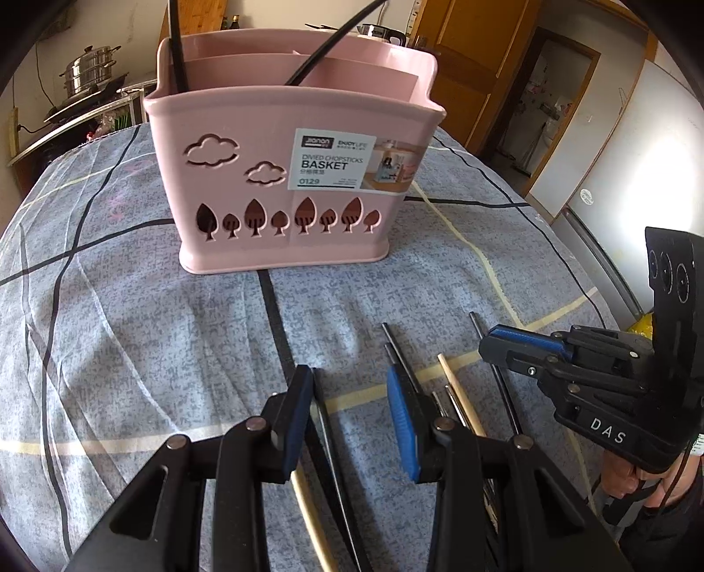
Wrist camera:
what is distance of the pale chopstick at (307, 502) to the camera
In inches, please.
Approximately 3.7in
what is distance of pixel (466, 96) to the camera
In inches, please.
Approximately 43.5in
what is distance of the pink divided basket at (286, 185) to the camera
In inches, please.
Approximately 4.9in
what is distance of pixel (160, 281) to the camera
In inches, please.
Approximately 5.4in
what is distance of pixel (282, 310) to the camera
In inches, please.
Approximately 5.7in
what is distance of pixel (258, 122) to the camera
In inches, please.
Approximately 3.5in
